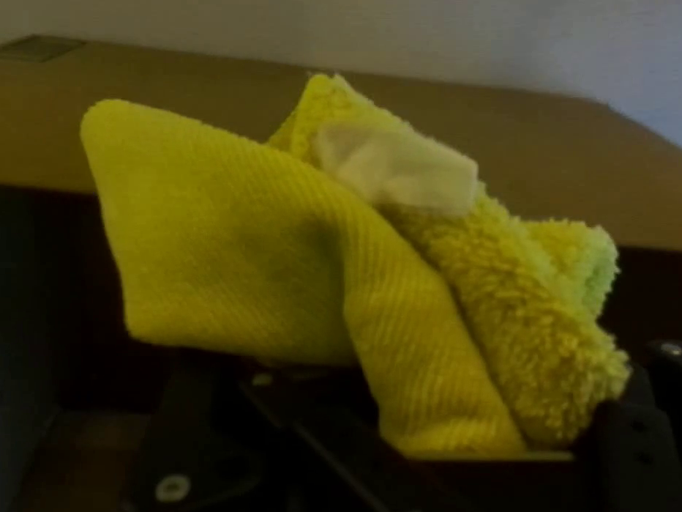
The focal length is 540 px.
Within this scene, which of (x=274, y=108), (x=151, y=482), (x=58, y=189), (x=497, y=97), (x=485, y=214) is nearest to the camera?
(x=151, y=482)

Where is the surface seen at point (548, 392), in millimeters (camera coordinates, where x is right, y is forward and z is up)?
(38, 100, -25)

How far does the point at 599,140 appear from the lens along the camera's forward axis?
34.3 centimetres

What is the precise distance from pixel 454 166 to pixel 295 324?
0.047m

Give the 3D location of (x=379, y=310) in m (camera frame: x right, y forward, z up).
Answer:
(0.007, 0.104, -0.011)

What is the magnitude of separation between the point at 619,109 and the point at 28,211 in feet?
1.557

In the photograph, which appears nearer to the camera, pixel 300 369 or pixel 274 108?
pixel 300 369

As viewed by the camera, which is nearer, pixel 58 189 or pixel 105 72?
pixel 58 189

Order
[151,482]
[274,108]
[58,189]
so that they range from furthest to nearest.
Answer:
[274,108] > [58,189] > [151,482]

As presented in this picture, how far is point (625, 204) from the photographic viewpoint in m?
0.248

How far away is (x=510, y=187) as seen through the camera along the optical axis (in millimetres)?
250

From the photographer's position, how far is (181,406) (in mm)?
103

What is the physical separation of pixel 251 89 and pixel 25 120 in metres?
0.139

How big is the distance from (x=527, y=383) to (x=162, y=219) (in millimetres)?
82

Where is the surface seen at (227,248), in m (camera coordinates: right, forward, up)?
(-0.024, 0.114, 0.002)

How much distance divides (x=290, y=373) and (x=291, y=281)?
20 mm

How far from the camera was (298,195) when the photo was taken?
110 millimetres

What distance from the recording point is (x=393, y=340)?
10.3 cm

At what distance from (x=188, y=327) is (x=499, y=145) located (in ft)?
0.792

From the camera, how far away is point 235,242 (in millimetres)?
114

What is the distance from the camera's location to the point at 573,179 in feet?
0.888

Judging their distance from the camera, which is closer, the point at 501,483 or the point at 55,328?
the point at 501,483

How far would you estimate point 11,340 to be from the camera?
0.382 meters
